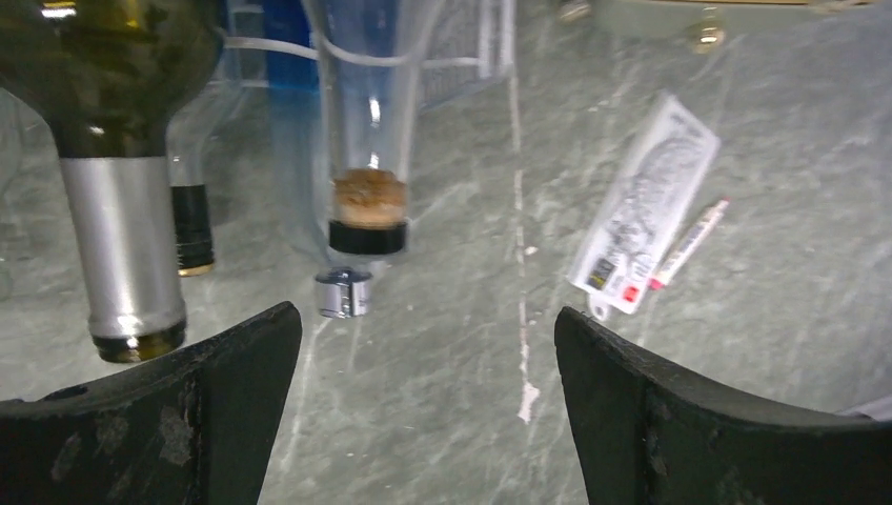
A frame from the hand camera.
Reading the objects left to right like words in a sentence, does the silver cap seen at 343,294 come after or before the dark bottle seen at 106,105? after
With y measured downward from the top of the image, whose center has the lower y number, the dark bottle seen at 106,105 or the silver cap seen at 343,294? the dark bottle
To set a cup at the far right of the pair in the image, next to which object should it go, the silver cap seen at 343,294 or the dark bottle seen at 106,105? the silver cap
